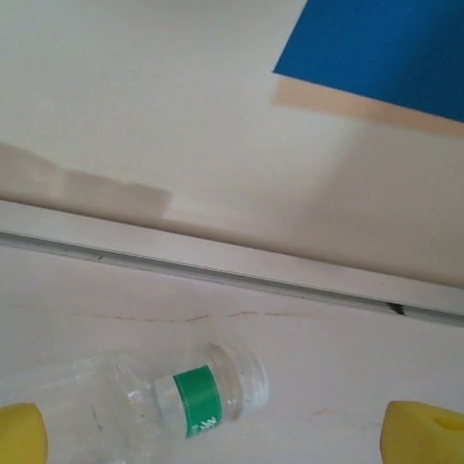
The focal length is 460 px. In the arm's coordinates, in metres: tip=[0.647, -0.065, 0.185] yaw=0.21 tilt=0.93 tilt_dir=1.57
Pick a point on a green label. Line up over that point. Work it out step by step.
Green label: pixel (195, 384)
Going straight down, the gripper lands at: (131, 457)
Gap right in the picture ≈ 0.024 m
Gap up in the picture ≈ 0.031 m
Picture right, in the arm's axes = (cos(yaw), sin(yaw)) = (cos(0.21), sin(0.21)) = (0.978, 0.208)
Picture up, in the arm's axes = (-sin(yaw), cos(yaw)) = (-0.208, 0.978)
Move = gap right · picture right + gap up · picture up = 0.024 · (0.978, 0.208) + 0.031 · (-0.208, 0.978) = (0.017, 0.035) m
Target = tip + move = (0.647, -0.065) + (0.017, 0.035) = (0.664, -0.030) m
Length of the move = √(0.017² + 0.035²) = 0.039 m
Lined up before the move (within 0.02 m)? 0.039 ≥ 0.02, so no
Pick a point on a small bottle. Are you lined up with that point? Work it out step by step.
Small bottle: pixel (113, 414)
Going straight down, the gripper lands at: (131, 457)
Gap right in the picture ≈ -0.011 m
Gap up in the picture ≈ 0.021 m
Picture right, in the arm's axes = (cos(yaw), sin(yaw)) = (cos(0.21), sin(0.21)) = (0.978, 0.208)
Picture up, in the arm's axes = (-sin(yaw), cos(yaw)) = (-0.208, 0.978)
Move = gap right · picture right + gap up · picture up = -0.011 · (0.978, 0.208) + 0.021 · (-0.208, 0.978) = (-0.015, 0.018) m
Target = tip + move = (0.647, -0.065) + (-0.015, 0.018) = (0.632, -0.047) m
Length of the move = √((-0.015)² + 0.018²) = 0.023 m
Lined up (within 0.02 m)? 0.023 ≥ 0.02, so no
